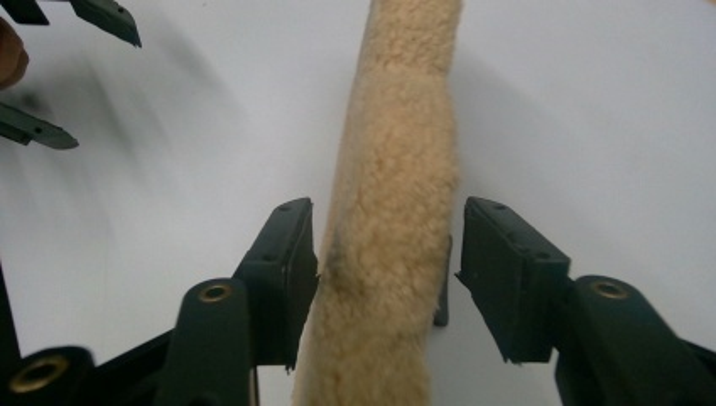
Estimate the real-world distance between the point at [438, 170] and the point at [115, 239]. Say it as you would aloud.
twenty-two centimetres
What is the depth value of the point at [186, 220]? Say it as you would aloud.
twenty-three centimetres
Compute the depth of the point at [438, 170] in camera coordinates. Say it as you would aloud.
ten centimetres
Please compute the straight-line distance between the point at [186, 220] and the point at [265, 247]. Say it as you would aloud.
eighteen centimetres
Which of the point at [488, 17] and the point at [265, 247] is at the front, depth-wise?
the point at [265, 247]
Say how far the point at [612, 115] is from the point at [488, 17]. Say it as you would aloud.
eleven centimetres
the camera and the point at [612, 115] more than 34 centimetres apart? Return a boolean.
false
